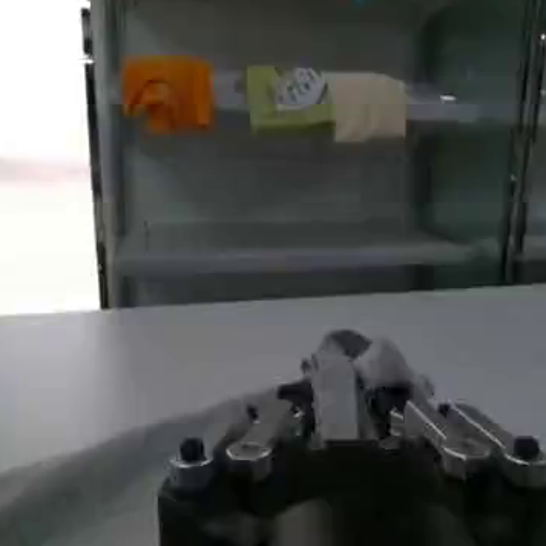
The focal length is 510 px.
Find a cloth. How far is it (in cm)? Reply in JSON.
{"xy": [166, 82], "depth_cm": 103.7}
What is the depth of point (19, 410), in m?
0.369
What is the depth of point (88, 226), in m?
1.605
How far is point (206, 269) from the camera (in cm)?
114.4
